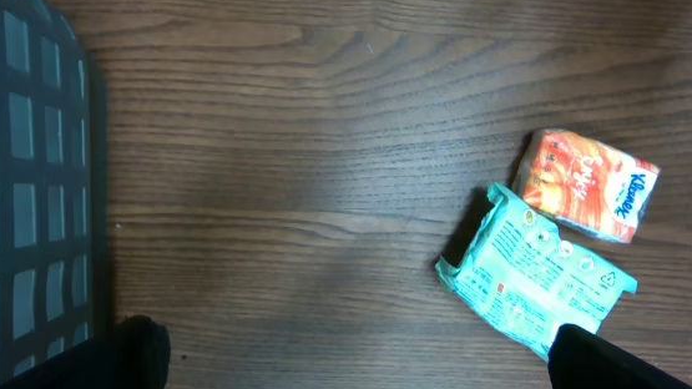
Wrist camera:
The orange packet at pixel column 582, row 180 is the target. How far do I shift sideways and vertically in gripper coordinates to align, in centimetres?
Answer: Right: 14.1 cm, down: 2.8 cm.
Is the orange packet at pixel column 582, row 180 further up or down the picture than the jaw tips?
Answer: Up.
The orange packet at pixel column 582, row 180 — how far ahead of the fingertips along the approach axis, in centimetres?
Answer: 15.9 cm.
